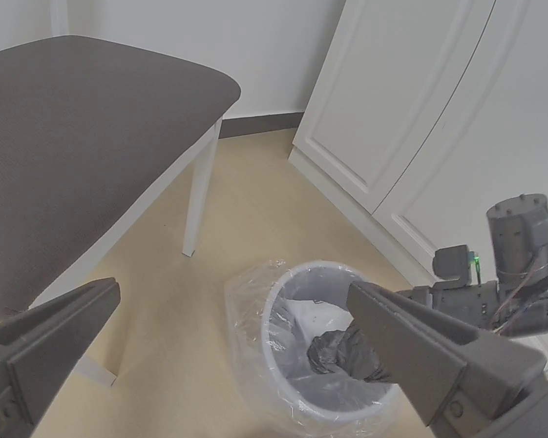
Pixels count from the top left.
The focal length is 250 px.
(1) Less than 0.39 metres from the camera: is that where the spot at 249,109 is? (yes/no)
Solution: no
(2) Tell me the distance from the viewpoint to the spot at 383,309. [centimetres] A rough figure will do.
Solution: 8 centimetres
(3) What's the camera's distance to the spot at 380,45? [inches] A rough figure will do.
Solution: 23 inches
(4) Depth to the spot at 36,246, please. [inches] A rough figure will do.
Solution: 4 inches
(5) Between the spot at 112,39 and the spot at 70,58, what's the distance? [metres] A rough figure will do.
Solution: 0.36 metres
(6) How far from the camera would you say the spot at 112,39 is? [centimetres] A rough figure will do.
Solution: 44 centimetres
